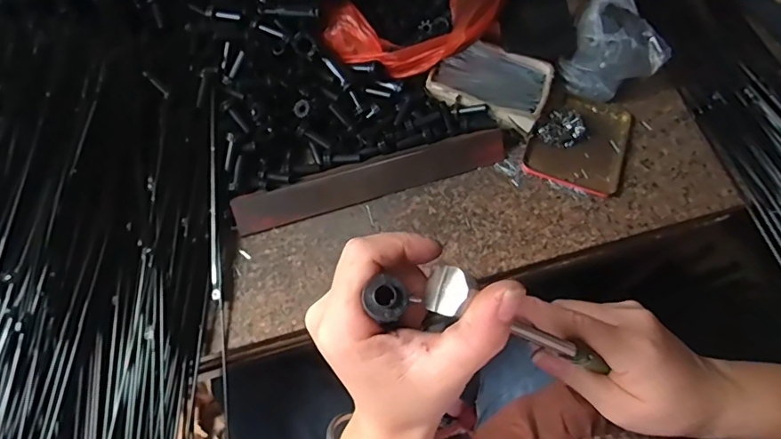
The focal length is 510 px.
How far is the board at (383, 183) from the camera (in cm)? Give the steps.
Edges: (234, 218), (503, 141)
Physical span ≈ 28.6 cm
Apparent span = √((503 - 234)² + (218 - 141)²) = 280 px
Depth = focal length · physical span / apparent span = 510 · 28.6 / 280 = 52.1 cm
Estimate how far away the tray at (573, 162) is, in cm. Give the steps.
Edges: (527, 142), (623, 166)
Physical span ≈ 10.8 cm
Apparent span = √((623 - 527)² + (166 - 142)²) = 99 px
Depth = focal length · physical span / apparent span = 510 · 10.8 / 99 = 55.6 cm
